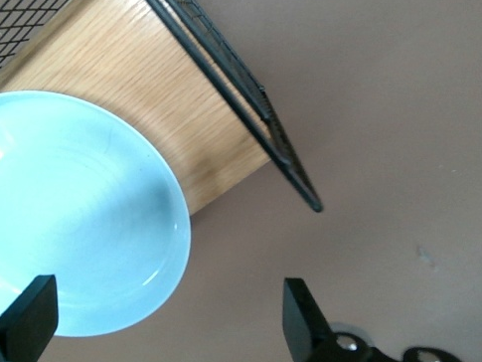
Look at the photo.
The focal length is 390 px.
1. Operator question: how far should I jog the arm left/right and up/down to center on the plate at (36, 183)? Report lengths in cm. Positive means right and up.
[-10.1, +2.3]
2. find the forward offset of the plate from the fingertips along the gripper's pointing direction
Report lengths in cm.
10.6
